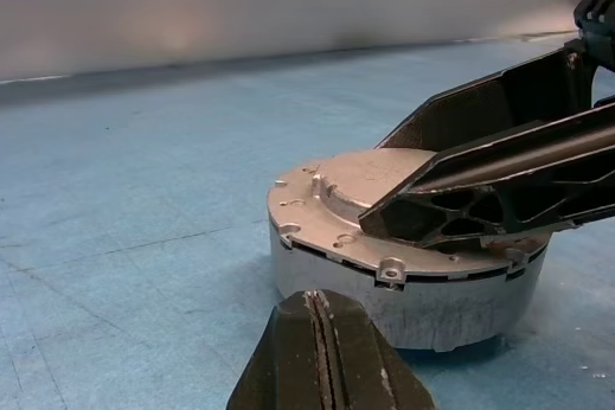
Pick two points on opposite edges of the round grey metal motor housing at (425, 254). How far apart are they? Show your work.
Real size ≈ 8.6 cm
Edges: (275, 186), (529, 302)
Size in the image = √((529 − 275)² + (302 − 186)²) = 279 px
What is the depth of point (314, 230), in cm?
13.7
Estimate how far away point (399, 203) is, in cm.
12.1
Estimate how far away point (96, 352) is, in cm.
14.5
